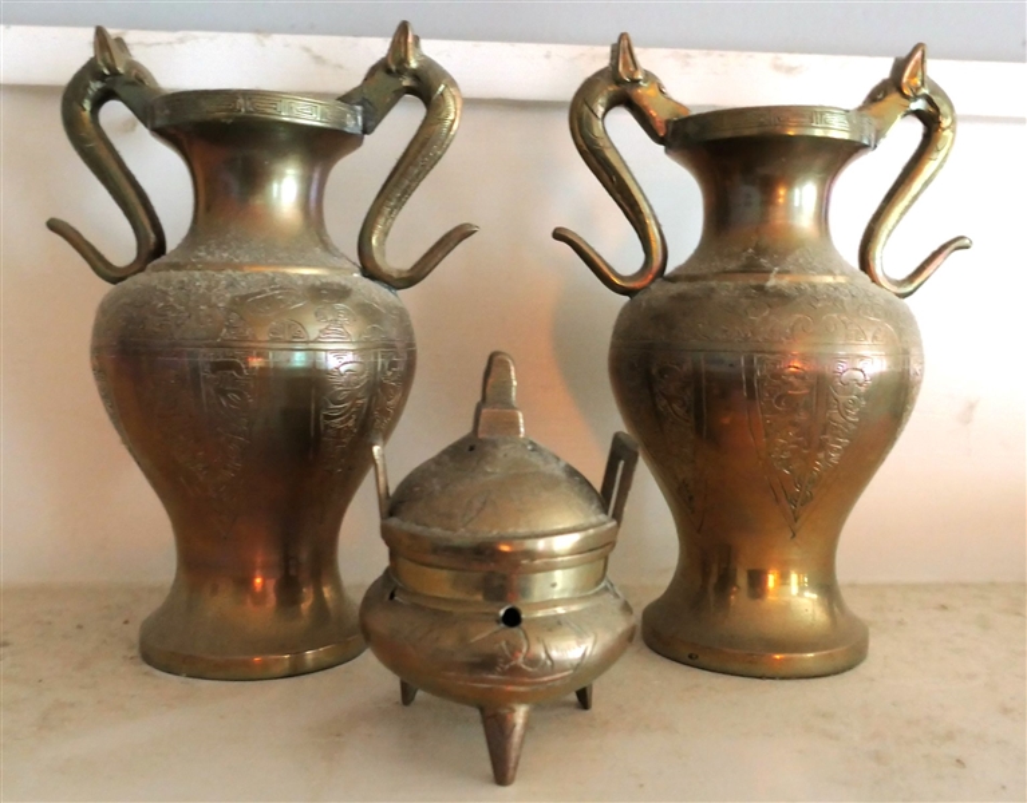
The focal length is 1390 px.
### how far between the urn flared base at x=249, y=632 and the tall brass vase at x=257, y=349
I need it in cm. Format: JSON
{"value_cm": 11.0}

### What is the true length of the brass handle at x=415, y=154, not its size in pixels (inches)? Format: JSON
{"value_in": 4.1}

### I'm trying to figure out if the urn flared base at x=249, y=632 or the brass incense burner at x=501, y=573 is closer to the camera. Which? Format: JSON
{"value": "brass incense burner"}

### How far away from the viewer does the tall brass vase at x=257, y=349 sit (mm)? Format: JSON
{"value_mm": 500}

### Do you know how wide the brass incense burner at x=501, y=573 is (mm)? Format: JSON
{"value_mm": 76}

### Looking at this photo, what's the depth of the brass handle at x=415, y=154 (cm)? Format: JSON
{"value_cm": 54.8}

